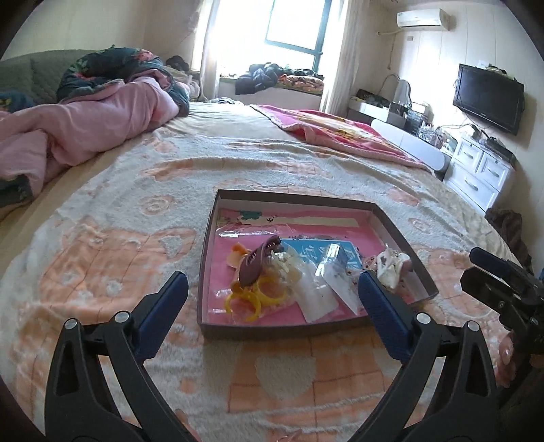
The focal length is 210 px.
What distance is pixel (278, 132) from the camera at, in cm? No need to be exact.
84 centimetres
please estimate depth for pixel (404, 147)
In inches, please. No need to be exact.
66 inches
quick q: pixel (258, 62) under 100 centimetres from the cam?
no
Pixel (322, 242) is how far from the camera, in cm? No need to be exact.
31 centimetres
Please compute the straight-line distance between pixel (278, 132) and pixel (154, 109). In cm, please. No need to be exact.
52 centimetres
